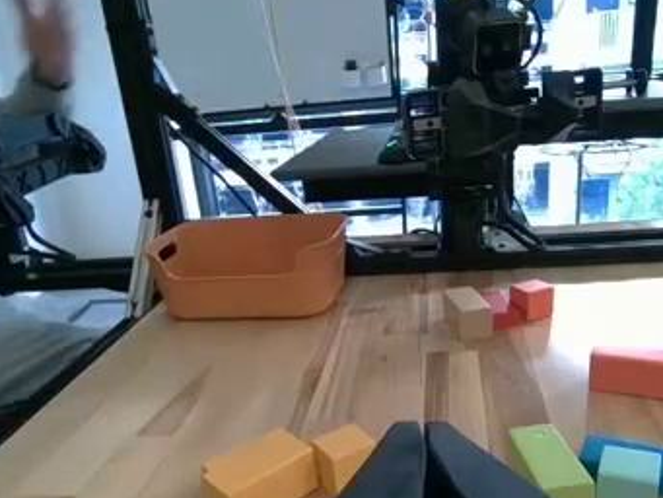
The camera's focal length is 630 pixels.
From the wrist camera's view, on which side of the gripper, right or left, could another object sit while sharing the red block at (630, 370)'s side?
Right
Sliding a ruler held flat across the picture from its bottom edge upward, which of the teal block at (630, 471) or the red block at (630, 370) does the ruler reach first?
The teal block
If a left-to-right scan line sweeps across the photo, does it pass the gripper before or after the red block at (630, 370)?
Before
